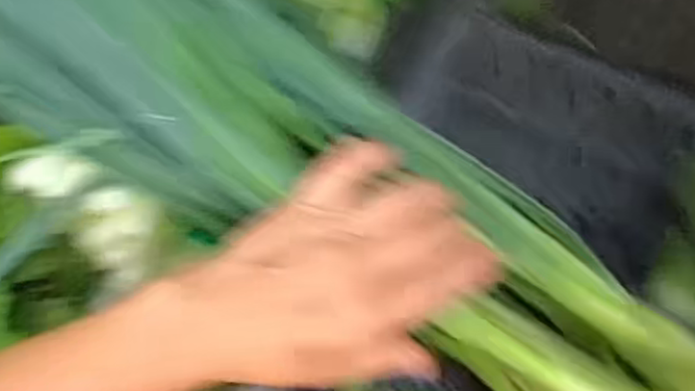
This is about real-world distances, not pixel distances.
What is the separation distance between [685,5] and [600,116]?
0.500 feet

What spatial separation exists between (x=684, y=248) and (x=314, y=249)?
438 mm

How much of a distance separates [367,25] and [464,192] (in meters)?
0.313

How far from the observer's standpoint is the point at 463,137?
0.696m

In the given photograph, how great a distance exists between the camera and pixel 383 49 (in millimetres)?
687

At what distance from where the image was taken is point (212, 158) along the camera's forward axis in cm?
37.6

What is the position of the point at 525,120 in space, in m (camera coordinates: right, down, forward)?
(0.156, -0.067, 0.686)

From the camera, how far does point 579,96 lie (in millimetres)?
672

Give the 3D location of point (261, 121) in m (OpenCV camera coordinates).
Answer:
(-0.047, -0.038, 0.374)

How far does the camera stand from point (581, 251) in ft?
1.475

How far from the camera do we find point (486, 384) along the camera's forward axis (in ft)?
1.705

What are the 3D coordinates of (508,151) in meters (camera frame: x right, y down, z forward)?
(0.144, -0.040, 0.696)

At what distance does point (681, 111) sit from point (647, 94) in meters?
0.031

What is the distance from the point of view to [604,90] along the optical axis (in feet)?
2.193

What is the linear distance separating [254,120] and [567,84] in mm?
386

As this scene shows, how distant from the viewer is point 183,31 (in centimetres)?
38.0

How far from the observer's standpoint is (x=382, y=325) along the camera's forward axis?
1.012 ft
